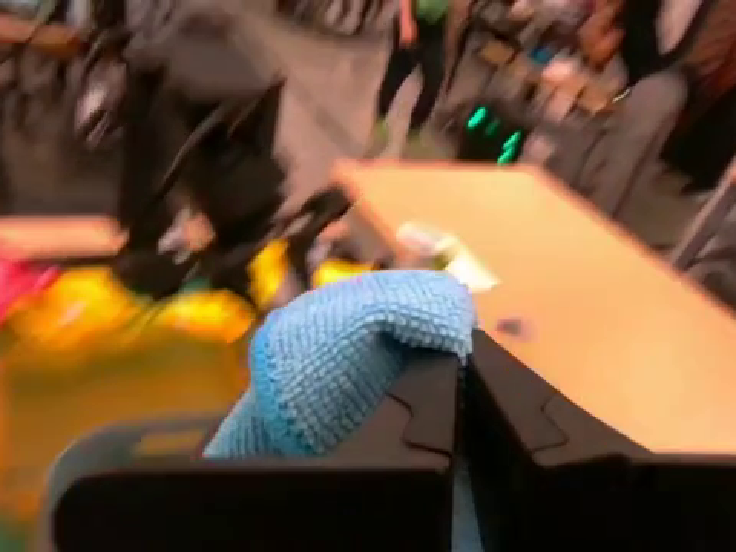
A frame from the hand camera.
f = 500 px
[request] Compute the depth of the spot at (65, 253) in camera coordinates. Roughly is fine.
[reply] 853 mm
[request] Report the depth value at the spot at (709, 414). Roughly is fine.
[reply] 812 mm
[request] The spot at (709, 414) is how far from the spot at (345, 31)? Roughly is fine.
[reply] 5748 mm
[request] depth from camera for the spot at (683, 433)
Roughly is fine.
[reply] 766 mm
[request] What is the distance between the spot at (646, 118) and the spot at (683, 433), measured point to point? Roughly is fine.
[reply] 2830 mm
